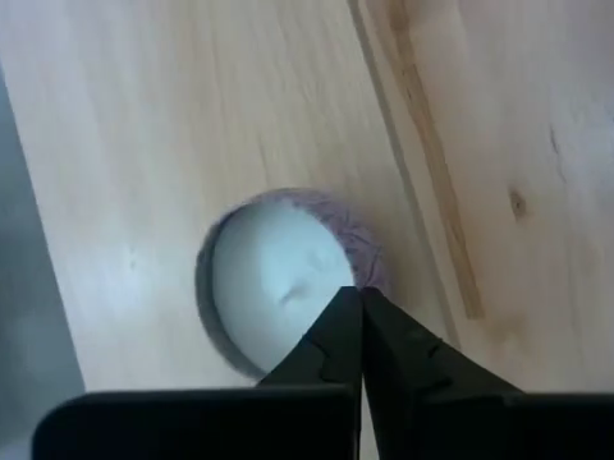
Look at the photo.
camera to the small candle jar at pixel (x=284, y=274) distance pls
Reply in plain English. Roughly 130 millimeters.
How far away does pixel (x=8, y=130) sit from the point where this was shot? Reply in plain English. 1841 millimeters, roughly.
Depth estimate for pixel (x=247, y=211), please. Reply in plain English. Looks like 133 millimeters.
Check whether the distance from the camera to pixel (x=201, y=288) exceeds 270 millimeters. Return a boolean. false
Distance of pixel (x=87, y=150) relative to the small candle jar at pixel (x=284, y=274)? Reply in plain English. About 142 millimeters, straight-line.
What's the z-distance of pixel (x=87, y=150) from the camera? Reply in plain English. Somewhere near 212 millimeters.
